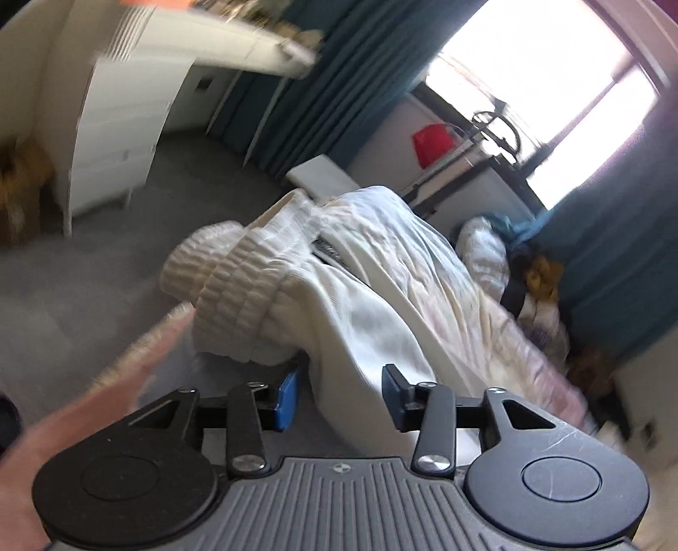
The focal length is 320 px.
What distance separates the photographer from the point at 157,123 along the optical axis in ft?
2.683

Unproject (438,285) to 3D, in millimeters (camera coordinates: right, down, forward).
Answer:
(170, -20, 563)

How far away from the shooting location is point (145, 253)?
3.184ft

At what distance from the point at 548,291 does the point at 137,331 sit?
1.624 m

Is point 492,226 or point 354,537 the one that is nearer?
point 354,537

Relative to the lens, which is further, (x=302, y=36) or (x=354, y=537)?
(x=302, y=36)

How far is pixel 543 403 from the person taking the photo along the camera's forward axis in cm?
62.6

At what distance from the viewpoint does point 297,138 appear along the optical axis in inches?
64.86

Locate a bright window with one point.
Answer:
(542, 93)

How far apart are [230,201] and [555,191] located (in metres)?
1.849

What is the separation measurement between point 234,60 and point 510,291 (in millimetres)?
1454

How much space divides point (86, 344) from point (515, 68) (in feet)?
7.644

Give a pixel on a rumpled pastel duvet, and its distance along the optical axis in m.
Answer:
(445,271), 0.608 m

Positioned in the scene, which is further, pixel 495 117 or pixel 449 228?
pixel 449 228

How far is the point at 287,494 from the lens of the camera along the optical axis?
5.2cm

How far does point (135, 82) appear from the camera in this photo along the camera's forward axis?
59.4 cm

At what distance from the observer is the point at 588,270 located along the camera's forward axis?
4.849 feet

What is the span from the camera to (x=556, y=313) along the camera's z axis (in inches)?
47.67

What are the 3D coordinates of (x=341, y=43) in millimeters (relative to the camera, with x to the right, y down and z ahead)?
(-19, -1393, 1323)
